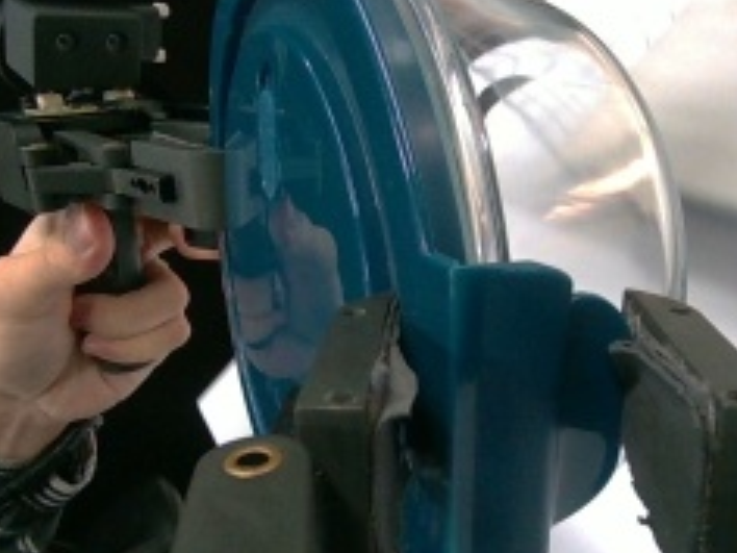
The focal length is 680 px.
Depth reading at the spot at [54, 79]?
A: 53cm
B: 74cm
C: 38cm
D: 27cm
D: 27cm
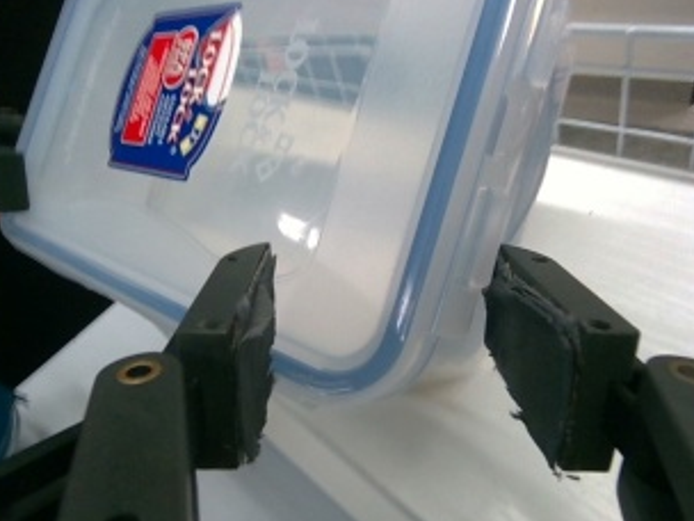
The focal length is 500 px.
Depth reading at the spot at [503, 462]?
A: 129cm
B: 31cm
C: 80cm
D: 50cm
B: 31cm
